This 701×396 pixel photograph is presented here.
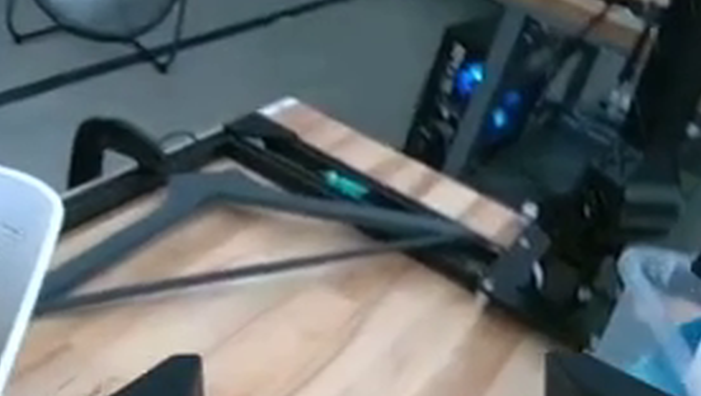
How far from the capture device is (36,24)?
10.066 ft

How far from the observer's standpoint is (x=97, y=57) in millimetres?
2989

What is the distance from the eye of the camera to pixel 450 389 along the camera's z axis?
65.6 centimetres

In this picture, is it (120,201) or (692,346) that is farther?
(120,201)

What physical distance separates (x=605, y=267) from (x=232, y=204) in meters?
0.35

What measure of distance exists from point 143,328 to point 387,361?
0.20 meters

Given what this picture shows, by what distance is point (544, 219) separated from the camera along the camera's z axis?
75.5 cm

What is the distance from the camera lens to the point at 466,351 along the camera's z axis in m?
0.70

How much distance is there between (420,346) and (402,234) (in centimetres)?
14.8

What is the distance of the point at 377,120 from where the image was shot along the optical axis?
3.11 m

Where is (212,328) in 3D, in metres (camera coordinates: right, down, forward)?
(-0.109, 0.103, 0.639)

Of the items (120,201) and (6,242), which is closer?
(6,242)

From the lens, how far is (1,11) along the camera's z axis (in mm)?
3081

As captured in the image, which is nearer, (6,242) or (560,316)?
(6,242)

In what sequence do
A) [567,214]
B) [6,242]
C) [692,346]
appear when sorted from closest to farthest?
[6,242]
[692,346]
[567,214]

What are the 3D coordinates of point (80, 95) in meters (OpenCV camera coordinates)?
(-0.898, -0.338, 2.710)

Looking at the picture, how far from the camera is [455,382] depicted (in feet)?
2.19

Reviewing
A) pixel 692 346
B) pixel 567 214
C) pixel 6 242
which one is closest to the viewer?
pixel 6 242

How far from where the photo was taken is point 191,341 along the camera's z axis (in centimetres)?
61.9

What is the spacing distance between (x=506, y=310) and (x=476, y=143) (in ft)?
5.01

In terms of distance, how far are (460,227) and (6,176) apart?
0.54 metres

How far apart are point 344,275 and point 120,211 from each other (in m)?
0.21

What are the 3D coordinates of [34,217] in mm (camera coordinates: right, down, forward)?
(-141, 9, 361)
